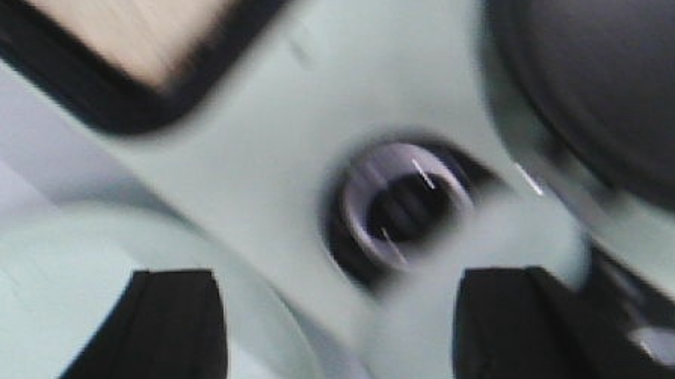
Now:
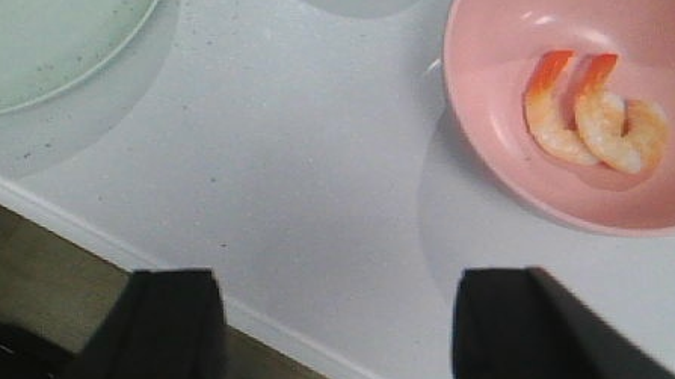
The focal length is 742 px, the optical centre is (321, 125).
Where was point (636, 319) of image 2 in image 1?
out of view
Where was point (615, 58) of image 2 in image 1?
out of view
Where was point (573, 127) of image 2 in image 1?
out of view
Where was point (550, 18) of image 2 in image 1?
out of view
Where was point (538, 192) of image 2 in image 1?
out of view
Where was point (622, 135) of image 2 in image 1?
out of view
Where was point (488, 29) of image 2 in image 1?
out of view
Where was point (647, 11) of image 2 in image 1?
out of view
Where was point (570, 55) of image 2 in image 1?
out of view
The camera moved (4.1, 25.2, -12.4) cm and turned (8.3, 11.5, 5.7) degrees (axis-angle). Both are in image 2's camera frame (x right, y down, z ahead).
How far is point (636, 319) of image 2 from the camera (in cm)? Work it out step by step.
Same point in image 1: out of view, so can't triangulate
Depth by eye: about 32.1 cm
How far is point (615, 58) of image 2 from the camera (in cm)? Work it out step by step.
Same point in image 1: out of view, so can't triangulate
Depth by eye: about 33.7 cm
